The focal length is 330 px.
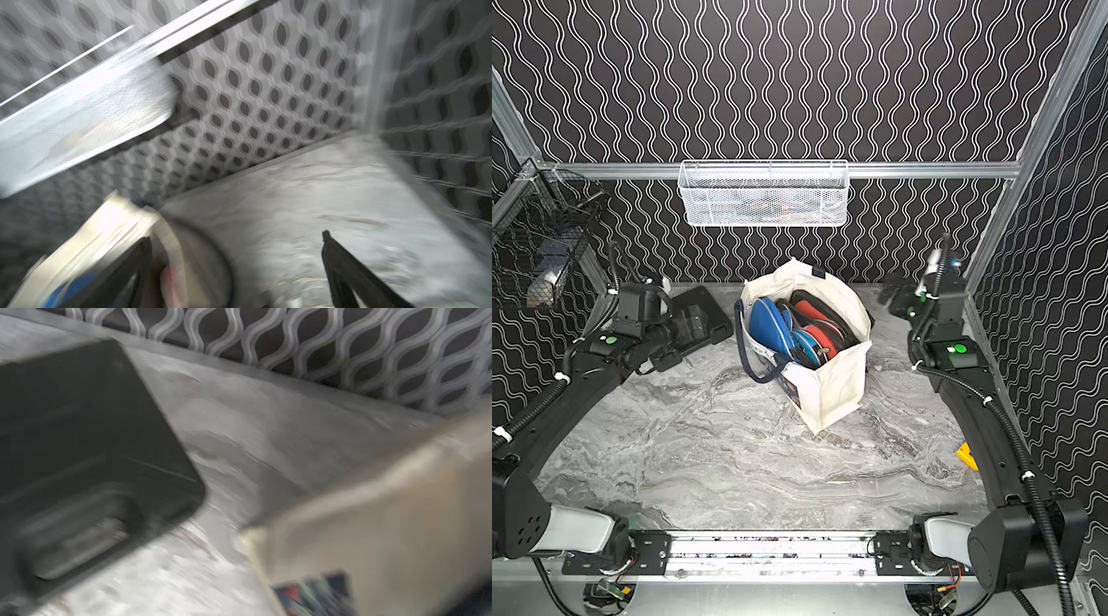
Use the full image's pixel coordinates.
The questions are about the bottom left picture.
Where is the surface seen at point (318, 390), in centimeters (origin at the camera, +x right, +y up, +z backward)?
(10.1, 9.7, -53.0)

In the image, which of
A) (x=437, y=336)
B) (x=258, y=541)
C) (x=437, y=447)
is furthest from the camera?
(x=437, y=336)

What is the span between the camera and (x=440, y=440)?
18.6 cm

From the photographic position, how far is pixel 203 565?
32.9cm

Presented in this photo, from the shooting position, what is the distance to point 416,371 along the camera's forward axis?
516 millimetres

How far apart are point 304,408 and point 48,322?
1.135 ft

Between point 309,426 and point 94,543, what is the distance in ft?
1.08

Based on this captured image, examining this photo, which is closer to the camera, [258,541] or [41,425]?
[41,425]

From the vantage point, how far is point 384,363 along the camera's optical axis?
50.5 centimetres

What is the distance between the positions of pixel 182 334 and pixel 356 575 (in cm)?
35.7

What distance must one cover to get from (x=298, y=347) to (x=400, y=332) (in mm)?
122

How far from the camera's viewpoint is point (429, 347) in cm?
48.4

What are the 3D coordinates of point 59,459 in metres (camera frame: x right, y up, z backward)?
(-0.150, 0.002, -0.250)

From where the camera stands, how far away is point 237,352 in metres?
0.48

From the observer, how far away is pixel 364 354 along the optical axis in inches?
19.47

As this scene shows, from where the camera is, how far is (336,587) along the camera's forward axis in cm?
23.4

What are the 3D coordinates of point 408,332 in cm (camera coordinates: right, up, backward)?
(19.5, 14.7, -46.5)

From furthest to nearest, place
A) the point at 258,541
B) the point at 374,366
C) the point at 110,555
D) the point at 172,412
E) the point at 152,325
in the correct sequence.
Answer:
the point at 374,366
the point at 152,325
the point at 172,412
the point at 258,541
the point at 110,555

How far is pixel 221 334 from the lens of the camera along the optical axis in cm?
45.7

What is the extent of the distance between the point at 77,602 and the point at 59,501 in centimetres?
9.2

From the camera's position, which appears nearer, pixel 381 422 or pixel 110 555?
pixel 110 555

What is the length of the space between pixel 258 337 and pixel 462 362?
270 mm

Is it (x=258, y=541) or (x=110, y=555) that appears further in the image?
(x=258, y=541)
